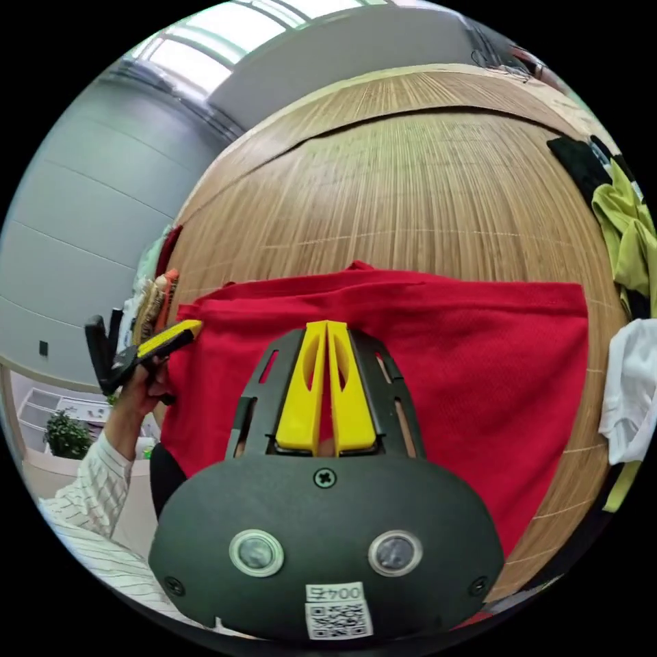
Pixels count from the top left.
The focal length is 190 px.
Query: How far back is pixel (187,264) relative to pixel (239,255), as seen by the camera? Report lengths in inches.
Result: 6.7 in
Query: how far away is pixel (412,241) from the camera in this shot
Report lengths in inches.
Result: 6.8 in
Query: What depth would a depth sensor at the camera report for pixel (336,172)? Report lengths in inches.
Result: 9.7 in
